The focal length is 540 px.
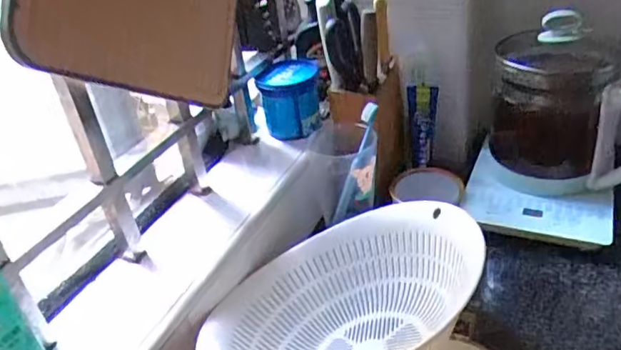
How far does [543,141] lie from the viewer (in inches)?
30.35

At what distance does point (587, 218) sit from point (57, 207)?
678 millimetres

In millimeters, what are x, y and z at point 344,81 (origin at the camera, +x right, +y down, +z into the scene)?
(47, -128, 738)

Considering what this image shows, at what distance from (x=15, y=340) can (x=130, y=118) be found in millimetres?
336

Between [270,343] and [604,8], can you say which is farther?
[604,8]

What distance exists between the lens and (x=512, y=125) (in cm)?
73.2

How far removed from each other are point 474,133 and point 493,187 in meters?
0.15

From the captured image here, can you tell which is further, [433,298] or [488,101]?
[488,101]

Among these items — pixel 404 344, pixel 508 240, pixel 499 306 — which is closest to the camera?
pixel 404 344

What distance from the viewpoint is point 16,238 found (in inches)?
27.99

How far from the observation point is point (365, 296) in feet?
1.98

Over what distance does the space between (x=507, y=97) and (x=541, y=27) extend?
0.10 m

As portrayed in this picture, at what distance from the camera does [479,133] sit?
868 millimetres

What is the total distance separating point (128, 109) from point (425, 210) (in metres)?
0.37

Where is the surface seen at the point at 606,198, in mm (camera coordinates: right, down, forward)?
(375, 30, 680)

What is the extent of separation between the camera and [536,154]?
2.607 feet

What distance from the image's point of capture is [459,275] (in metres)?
0.52

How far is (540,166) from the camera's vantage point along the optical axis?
819 millimetres

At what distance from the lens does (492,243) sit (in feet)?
2.20

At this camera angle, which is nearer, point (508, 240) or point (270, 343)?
point (270, 343)

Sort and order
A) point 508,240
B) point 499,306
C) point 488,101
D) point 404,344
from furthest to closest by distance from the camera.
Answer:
point 488,101, point 508,240, point 499,306, point 404,344

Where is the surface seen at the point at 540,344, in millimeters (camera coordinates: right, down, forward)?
(241, 177, 561)

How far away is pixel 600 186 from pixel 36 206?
2.417 ft
